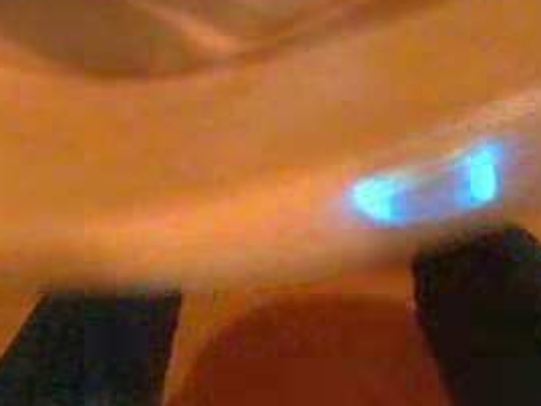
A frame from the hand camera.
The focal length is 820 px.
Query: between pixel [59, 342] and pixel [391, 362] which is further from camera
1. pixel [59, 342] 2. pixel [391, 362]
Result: 2.
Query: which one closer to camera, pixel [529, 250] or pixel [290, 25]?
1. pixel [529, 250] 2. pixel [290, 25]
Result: 1.
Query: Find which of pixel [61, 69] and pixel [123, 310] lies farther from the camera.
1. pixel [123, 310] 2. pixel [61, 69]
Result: 2.
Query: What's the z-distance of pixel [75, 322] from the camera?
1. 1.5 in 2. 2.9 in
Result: 2.
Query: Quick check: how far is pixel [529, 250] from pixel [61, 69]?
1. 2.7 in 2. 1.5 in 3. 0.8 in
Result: 1.
